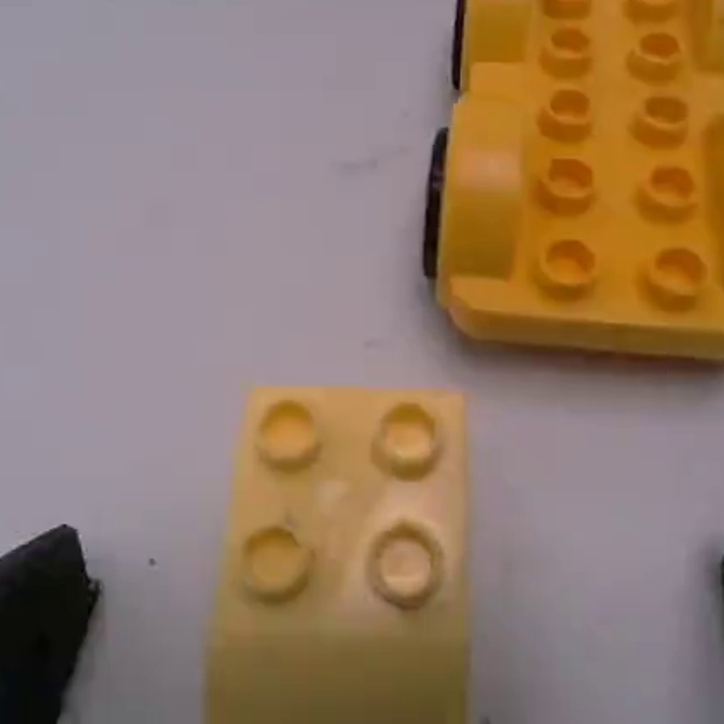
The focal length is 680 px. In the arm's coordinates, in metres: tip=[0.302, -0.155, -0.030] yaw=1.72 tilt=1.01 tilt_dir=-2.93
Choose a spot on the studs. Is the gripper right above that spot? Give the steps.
Studs: at (407, 564)
Where the gripper would land: (409, 561)
Offset right in the picture ≈ 0.002 m
Offset up in the picture ≈ -0.003 m
Picture right, in the arm's axes = (cos(yaw), sin(yaw)) = (cos(1.72), sin(1.72)) = (-0.149, 0.989)
Picture up, in the arm's axes = (-sin(yaw), cos(yaw)) = (-0.989, -0.149)
Move = offset right × picture right + offset up × picture up = 0.002 × (-0.149, 0.989) + (-0.003) × (-0.989, -0.149) = (0.003, 0.002) m
New position = tip + move = (0.302, -0.155) + (0.003, 0.002) = (0.305, -0.153) m
Distance to move = √(0.003² + 0.002²) = 0.004 m
Lined up (within 0.02 m)? 0.004 < 0.02, so yes
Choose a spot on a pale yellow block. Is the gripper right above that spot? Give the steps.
Pale yellow block: at (342, 662)
Where the gripper would land: (409, 561)
Offset right in the picture ≈ -0.006 m
Offset up in the picture ≈ -0.014 m
Picture right, in the arm's axes = (cos(yaw), sin(yaw)) = (cos(1.72), sin(1.72)) = (-0.149, 0.989)
Picture up, in the arm's axes = (-sin(yaw), cos(yaw)) = (-0.989, -0.149)
Move = offset right × picture right + offset up × picture up = -0.006 × (-0.149, 0.989) + (-0.014) × (-0.989, -0.149) = (0.015, -0.004) m
New position = tip + move = (0.302, -0.155) + (0.015, -0.004) = (0.317, -0.159) m
Distance to move = √(0.015² + (-0.004)²) = 0.016 m
Lined up (within 0.02 m)? 0.016 < 0.02, so yes
